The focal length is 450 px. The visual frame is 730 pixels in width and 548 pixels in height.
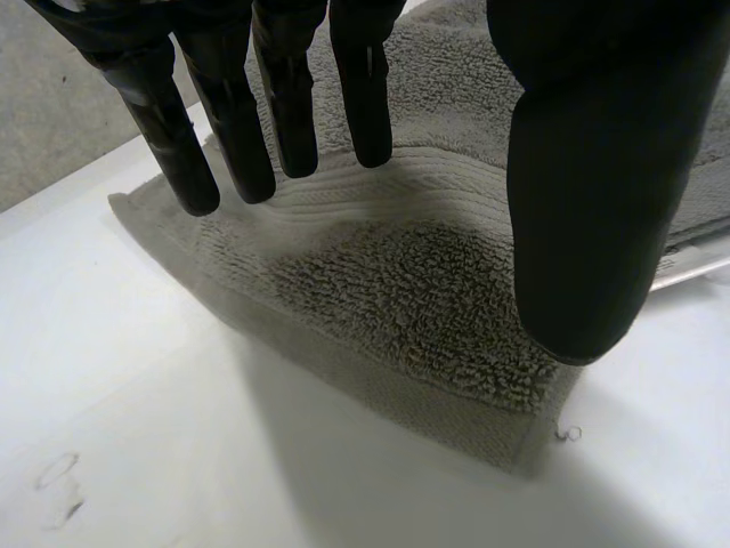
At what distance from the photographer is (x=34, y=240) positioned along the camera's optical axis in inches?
18.80

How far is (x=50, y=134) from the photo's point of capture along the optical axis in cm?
59.0

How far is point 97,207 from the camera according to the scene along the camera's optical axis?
0.486m

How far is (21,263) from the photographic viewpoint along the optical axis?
1.462 ft

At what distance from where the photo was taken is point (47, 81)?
0.566m

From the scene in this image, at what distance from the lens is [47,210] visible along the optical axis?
1.758ft

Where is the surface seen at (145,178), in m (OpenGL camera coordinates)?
(-0.252, 0.113, -0.509)

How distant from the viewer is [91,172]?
58.7 centimetres

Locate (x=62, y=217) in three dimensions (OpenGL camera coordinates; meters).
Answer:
(-0.343, 0.068, -0.502)

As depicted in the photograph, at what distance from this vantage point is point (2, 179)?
58.7 centimetres

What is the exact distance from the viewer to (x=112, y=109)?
0.610 metres

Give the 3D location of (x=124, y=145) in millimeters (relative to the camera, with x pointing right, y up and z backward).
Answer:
(-340, 187, -627)
